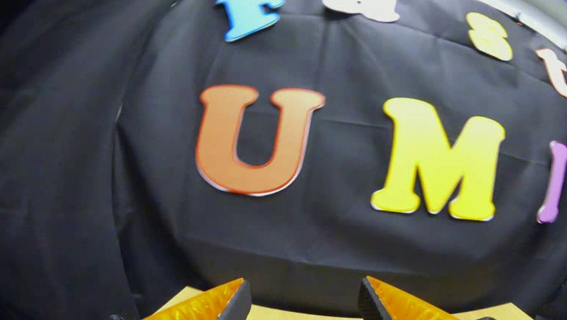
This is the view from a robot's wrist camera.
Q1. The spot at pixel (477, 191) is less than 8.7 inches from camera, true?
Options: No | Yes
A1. No

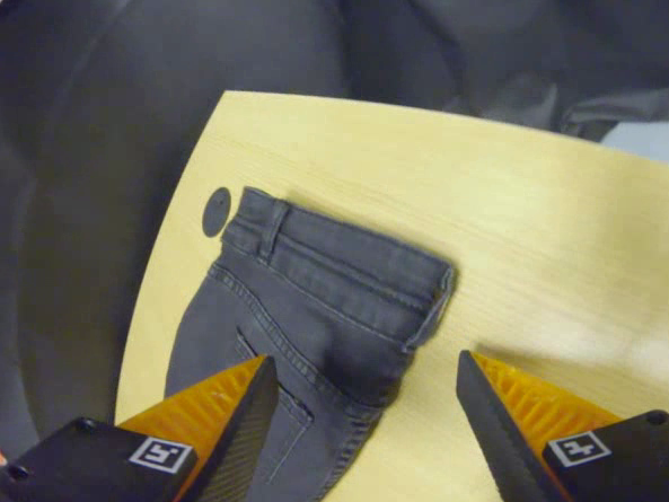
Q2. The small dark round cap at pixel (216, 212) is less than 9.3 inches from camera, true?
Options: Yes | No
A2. No

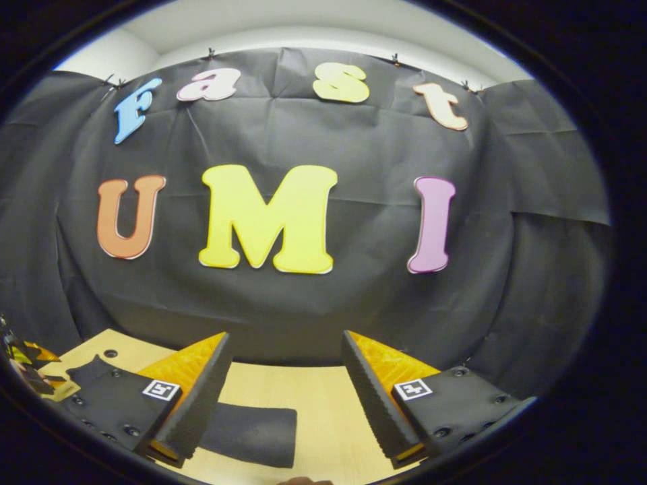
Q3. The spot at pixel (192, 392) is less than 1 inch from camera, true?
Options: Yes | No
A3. No

